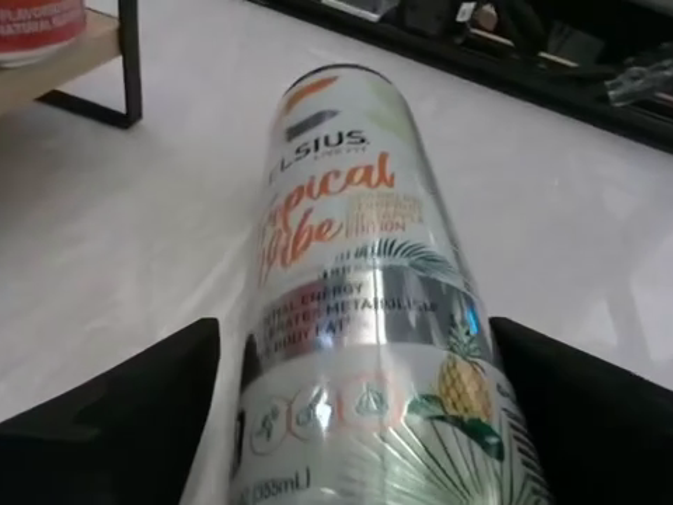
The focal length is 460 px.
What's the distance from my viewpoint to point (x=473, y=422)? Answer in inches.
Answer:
around 2.7 in
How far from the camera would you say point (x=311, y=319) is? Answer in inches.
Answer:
around 3.2 in
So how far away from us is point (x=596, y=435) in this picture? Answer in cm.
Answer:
around 7.2 cm
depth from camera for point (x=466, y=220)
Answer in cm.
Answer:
around 22.2 cm
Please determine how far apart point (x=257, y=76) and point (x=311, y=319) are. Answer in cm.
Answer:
around 23.2 cm
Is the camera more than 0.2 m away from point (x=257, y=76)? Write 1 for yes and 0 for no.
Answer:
1
